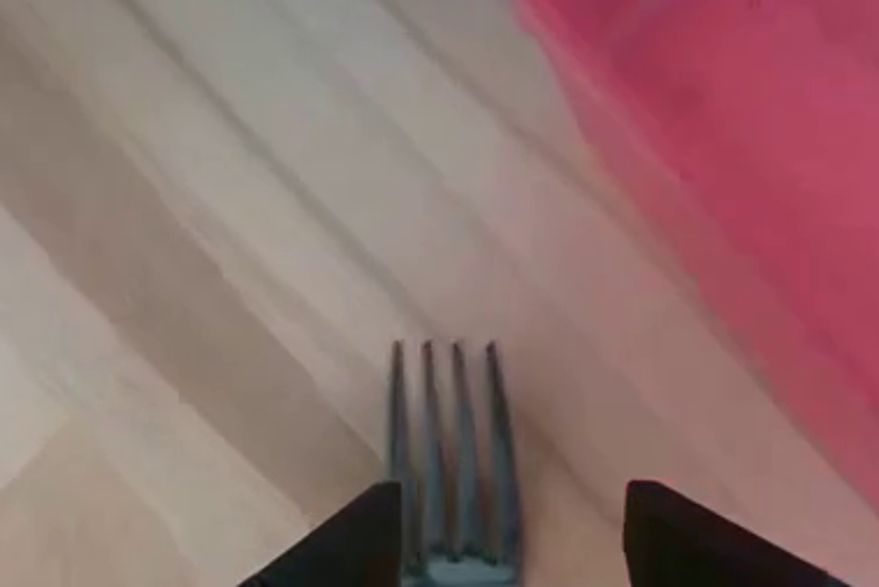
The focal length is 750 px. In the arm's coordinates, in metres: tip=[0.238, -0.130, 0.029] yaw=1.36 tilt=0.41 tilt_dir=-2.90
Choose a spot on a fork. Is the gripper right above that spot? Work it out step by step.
Fork: pixel (460, 562)
Going straight down, the gripper lands at: (543, 479)
Gap right in the picture ≈ -0.016 m
Gap up in the picture ≈ -0.016 m
Picture right, in the arm's axes = (cos(yaw), sin(yaw)) = (cos(1.36), sin(1.36)) = (0.209, 0.978)
Picture up, in the arm's axes = (-sin(yaw), cos(yaw)) = (-0.978, 0.209)
Move = gap right · picture right + gap up · picture up = -0.016 · (0.209, 0.978) + (-0.016) · (-0.978, 0.209) = (0.012, -0.019) m
Goal = tip + move = (0.238, -0.130) + (0.012, -0.019) = (0.250, -0.149) m
Length of the move = √(0.012² + (-0.019)²) = 0.022 m
Lined up (within 0.02 m)? 0.022 ≥ 0.02, so no
